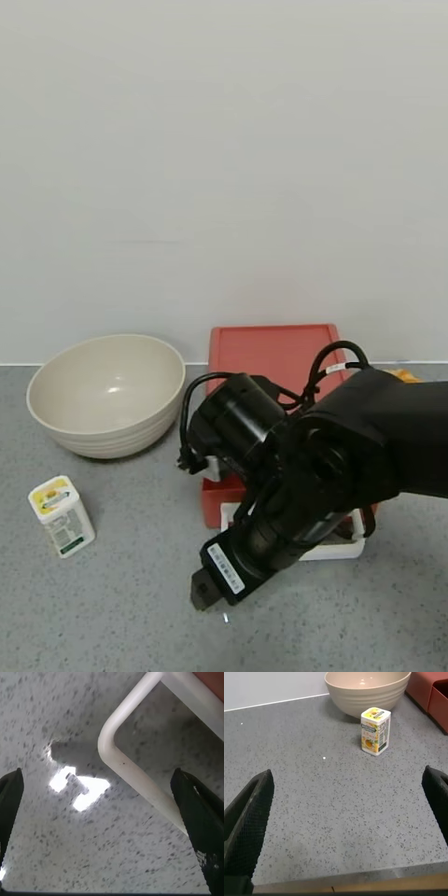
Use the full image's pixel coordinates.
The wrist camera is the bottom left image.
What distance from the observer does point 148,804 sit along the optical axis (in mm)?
164

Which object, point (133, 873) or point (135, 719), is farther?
point (133, 873)

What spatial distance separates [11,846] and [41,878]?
46 mm

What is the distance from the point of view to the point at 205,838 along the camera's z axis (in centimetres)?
9.6

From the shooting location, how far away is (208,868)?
0.09 meters

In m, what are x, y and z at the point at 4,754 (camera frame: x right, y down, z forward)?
(-0.087, -0.024, 0.152)

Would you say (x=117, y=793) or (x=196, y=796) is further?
(x=117, y=793)

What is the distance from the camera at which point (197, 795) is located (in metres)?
0.10

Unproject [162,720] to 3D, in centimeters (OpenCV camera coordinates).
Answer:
(3.2, -4.2, 14.1)

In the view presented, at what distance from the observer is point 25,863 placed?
0.632ft

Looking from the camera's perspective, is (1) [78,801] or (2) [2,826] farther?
(1) [78,801]

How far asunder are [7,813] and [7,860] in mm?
129

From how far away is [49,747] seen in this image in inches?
5.87

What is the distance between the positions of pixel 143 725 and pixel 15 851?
0.17 metres

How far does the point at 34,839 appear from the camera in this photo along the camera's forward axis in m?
0.18

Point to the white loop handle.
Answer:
(132, 765)

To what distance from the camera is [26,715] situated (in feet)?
0.46

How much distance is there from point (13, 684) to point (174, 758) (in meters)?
0.12
